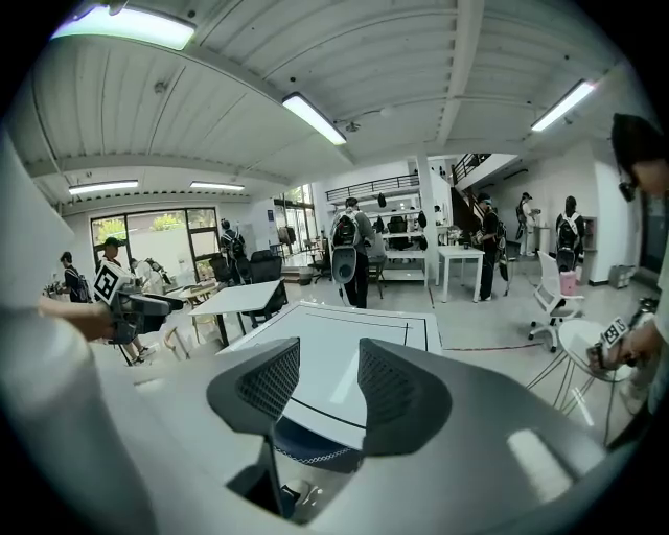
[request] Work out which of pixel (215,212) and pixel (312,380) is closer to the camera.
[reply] pixel (312,380)
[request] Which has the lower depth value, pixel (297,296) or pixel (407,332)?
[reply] pixel (407,332)
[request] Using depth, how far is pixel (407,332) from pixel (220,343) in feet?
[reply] 4.9ft
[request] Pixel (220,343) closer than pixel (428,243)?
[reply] yes
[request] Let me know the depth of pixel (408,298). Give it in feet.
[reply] 8.1ft
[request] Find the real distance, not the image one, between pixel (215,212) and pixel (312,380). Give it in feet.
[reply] 18.9ft
